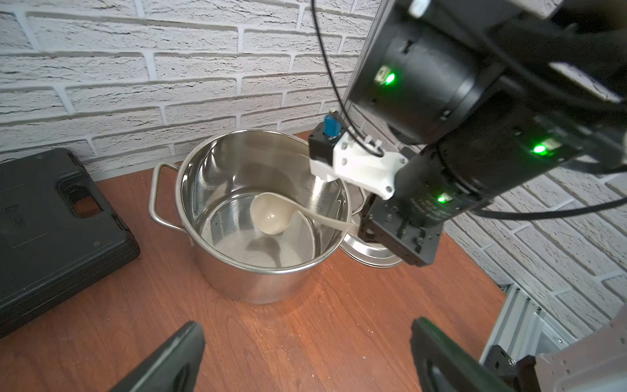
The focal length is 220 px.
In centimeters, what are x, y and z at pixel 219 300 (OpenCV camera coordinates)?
(-15.3, 16.0, 38.0)

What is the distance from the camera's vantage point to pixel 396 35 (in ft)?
0.414

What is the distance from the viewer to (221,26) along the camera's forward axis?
416 mm

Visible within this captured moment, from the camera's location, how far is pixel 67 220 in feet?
1.078

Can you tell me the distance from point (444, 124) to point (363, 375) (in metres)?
0.408

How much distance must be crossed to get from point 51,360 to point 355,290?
1.547ft

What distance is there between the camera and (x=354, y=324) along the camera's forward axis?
1.391ft

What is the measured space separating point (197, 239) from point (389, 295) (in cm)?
40.5

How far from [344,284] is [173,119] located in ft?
1.640

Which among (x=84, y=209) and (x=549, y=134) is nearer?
(x=549, y=134)

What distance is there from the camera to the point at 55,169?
1.189 ft

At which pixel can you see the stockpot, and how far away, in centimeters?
[258,275], 27.7 centimeters

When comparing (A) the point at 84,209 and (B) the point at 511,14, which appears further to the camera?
(A) the point at 84,209

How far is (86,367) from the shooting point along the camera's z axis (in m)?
0.293

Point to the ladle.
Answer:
(271, 213)

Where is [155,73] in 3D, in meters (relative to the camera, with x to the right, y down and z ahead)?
(-0.283, -0.224, 0.407)

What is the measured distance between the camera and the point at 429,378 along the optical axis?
0.081m

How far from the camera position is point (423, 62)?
0.127 meters

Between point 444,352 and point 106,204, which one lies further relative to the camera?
point 106,204
